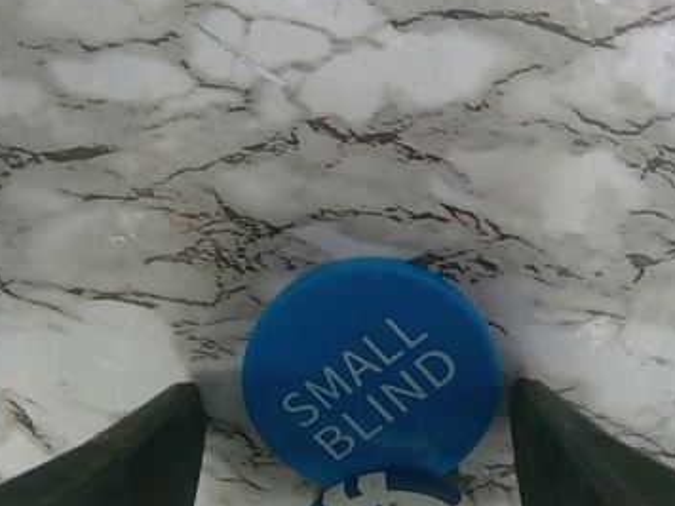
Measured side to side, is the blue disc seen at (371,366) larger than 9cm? no
